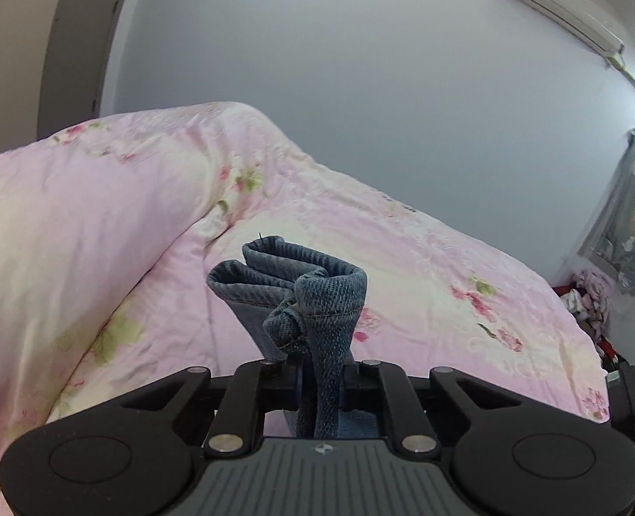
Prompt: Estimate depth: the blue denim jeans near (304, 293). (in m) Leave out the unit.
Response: 0.12

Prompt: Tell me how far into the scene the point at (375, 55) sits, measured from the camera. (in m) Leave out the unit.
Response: 1.57

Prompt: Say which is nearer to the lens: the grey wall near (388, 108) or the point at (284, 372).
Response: point at (284, 372)

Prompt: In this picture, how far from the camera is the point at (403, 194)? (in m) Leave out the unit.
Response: 1.89

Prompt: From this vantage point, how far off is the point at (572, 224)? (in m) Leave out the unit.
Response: 1.72

